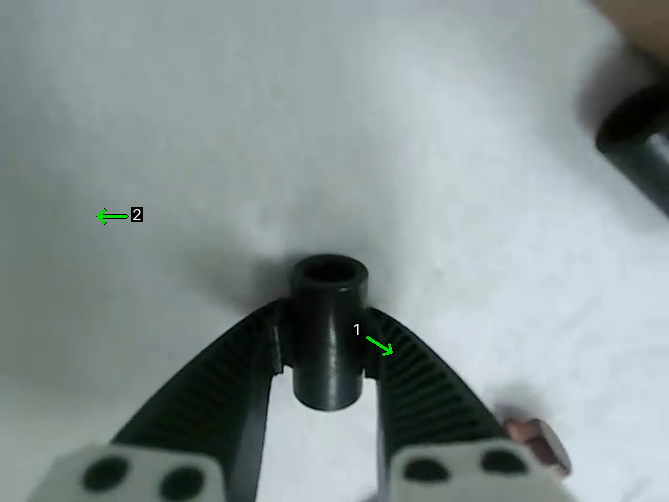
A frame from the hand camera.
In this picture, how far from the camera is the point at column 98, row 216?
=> I'd estimate 14.8 centimeters.
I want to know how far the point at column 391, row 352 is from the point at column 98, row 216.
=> It comes to 10.2 centimeters.
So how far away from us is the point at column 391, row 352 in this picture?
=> Maybe 11.2 centimeters.
